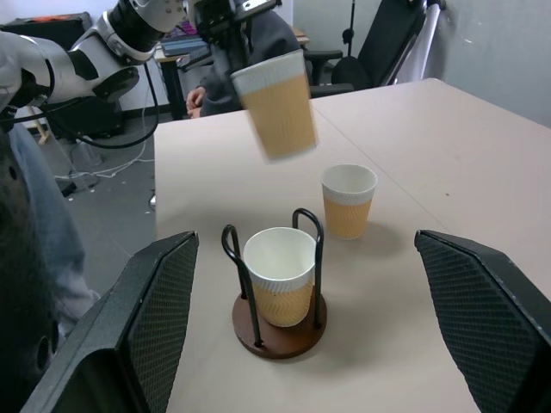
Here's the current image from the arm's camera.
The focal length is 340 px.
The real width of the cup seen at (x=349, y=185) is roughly 2 in.
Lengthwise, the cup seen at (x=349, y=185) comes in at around 4 in.
